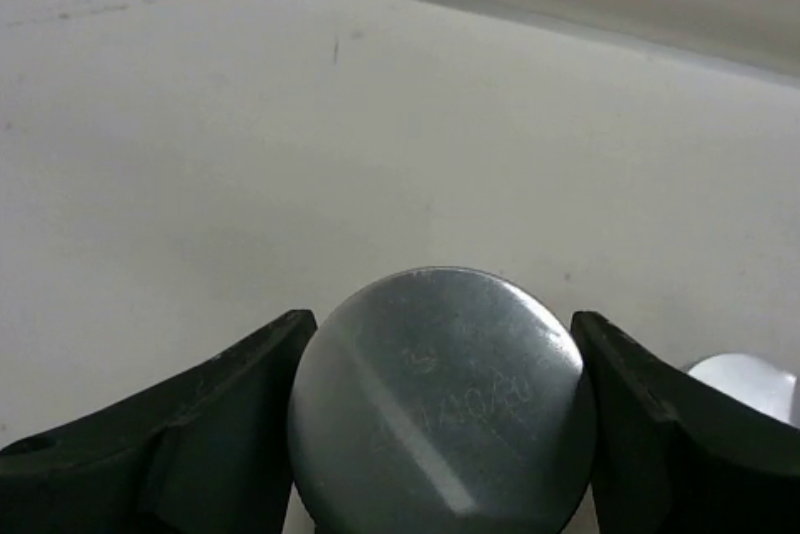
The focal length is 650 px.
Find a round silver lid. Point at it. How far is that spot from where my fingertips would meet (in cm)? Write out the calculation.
Where the fingertips would meet: pixel (442, 328), depth ≈ 14.9 cm
Round silver lid: pixel (444, 404), depth ≈ 11.6 cm
Ahead = object depth − fingertip depth = 11.6 − 14.9 = -3.3 cm
Right of the fingertips ≈ 0.1 cm
Down from the fingertips ≈ 1.0 cm
Straight-line distance = √(ahead² + right² + down²) = √((-3.3)² + 0.1² + 1.0²) = 3.4 cm
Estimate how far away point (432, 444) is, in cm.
11.3
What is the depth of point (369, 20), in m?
0.456
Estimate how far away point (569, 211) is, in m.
0.409
